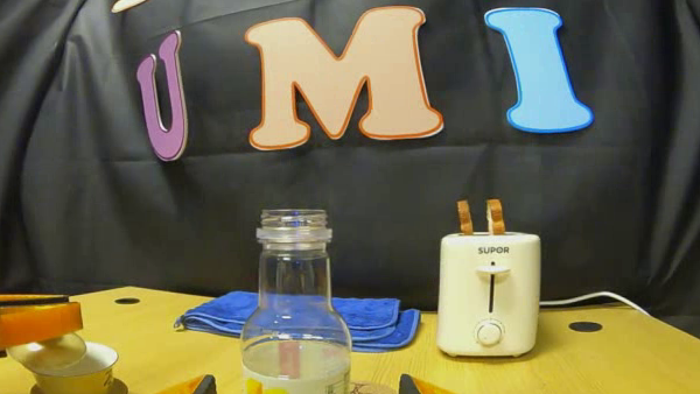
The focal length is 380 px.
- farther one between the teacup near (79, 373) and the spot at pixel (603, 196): spot at pixel (603, 196)
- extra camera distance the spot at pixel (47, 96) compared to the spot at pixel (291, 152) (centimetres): 18
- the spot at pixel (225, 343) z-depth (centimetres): 44
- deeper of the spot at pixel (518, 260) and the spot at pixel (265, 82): spot at pixel (265, 82)
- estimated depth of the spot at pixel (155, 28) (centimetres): 79
